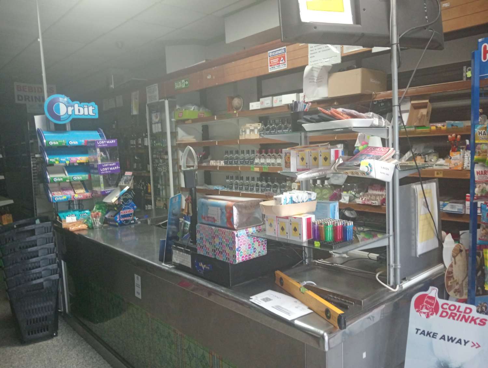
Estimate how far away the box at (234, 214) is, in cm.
171.0
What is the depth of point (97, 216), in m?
2.876
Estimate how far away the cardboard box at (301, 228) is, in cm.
149.5
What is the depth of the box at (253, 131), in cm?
383.7
